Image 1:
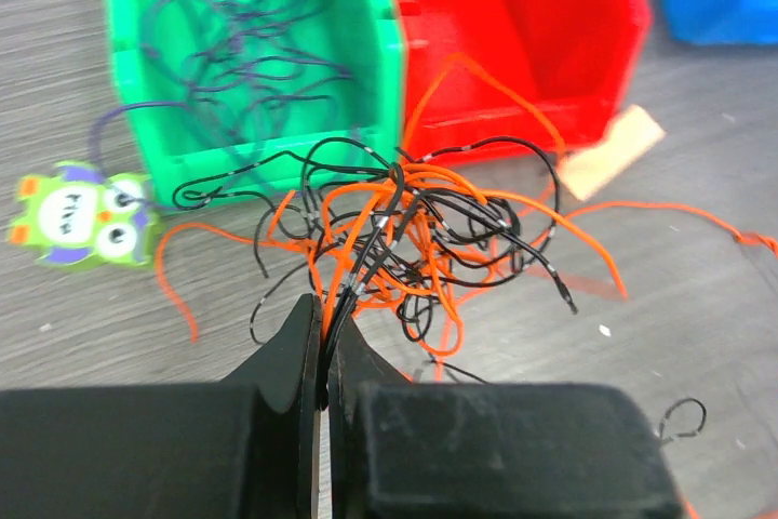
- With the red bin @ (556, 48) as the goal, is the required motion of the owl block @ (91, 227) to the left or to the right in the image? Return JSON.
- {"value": "right"}
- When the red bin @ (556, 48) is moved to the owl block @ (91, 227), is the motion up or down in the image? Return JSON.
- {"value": "down"}
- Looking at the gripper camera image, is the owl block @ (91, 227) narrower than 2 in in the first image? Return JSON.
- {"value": false}
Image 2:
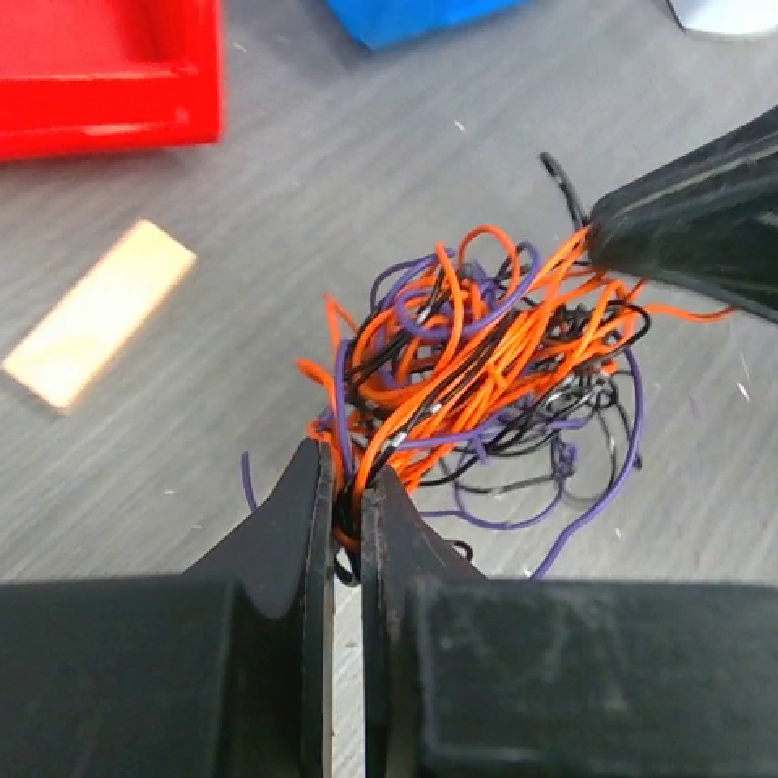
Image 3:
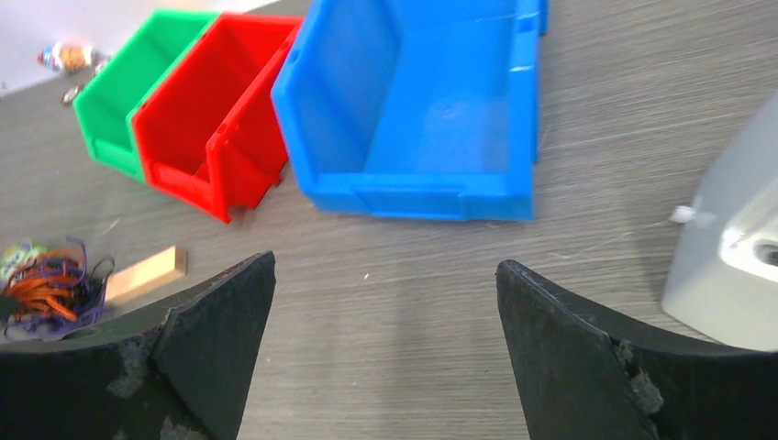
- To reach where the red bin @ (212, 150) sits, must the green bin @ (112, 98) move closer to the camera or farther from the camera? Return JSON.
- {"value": "closer"}
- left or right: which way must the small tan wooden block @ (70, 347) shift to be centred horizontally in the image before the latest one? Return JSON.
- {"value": "right"}
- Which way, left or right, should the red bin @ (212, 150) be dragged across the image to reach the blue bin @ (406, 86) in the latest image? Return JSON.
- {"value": "right"}
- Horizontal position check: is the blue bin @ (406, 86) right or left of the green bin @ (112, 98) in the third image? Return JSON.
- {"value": "right"}
